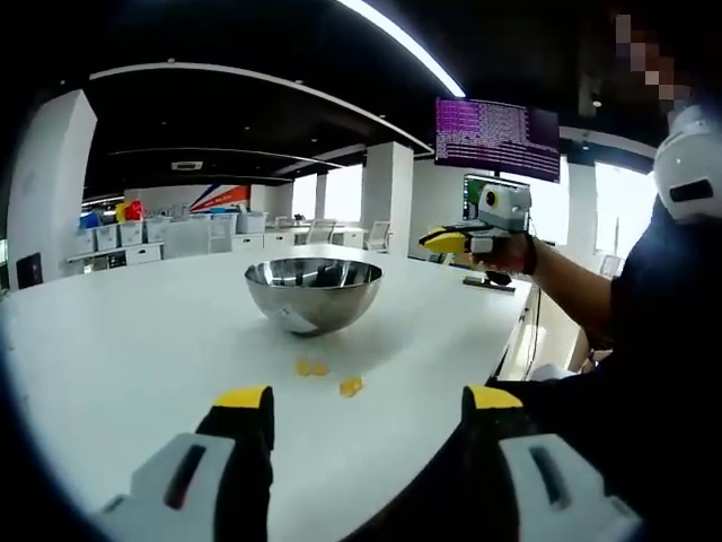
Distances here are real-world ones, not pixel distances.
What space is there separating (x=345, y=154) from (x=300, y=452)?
5763mm

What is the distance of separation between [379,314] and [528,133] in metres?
1.05

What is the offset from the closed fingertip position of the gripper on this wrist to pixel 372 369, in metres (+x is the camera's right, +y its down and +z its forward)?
(0.007, 0.057, 0.133)

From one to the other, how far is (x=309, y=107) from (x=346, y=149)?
6.643 feet

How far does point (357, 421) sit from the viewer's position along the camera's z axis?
0.581 feet

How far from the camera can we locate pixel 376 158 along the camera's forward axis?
4575 millimetres

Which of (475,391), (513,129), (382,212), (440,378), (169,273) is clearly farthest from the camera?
(382,212)

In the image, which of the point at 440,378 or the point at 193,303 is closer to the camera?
the point at 440,378

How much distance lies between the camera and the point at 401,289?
1.919 ft

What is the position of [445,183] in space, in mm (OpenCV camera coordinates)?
(1634, -1981, 4677)

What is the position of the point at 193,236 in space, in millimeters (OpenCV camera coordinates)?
(-1059, -236, 1140)

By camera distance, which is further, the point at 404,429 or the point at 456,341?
the point at 456,341

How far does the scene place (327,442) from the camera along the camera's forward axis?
5.95 inches

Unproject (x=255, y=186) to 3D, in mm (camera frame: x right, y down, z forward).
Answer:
(-3234, -2531, 5917)

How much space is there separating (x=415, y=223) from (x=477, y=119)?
14.435ft

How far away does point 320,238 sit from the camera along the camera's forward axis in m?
2.95

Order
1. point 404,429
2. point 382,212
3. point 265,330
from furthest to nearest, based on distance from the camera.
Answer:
point 382,212 > point 265,330 > point 404,429

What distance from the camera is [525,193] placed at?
298 millimetres

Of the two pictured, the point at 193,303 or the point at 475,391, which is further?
the point at 193,303

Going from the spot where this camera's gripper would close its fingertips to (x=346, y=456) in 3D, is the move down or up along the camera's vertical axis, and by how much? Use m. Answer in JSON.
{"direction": "down", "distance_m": 0.083}

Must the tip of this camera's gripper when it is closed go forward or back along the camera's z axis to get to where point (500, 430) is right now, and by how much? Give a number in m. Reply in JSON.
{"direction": "back", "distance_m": 0.066}

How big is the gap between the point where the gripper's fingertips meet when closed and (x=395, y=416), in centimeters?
9.9

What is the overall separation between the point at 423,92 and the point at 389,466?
3.68m

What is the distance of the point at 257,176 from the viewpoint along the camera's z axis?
5581mm

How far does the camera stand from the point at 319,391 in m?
0.21

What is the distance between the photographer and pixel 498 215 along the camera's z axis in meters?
0.32

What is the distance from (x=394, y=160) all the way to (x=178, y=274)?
178.66 inches
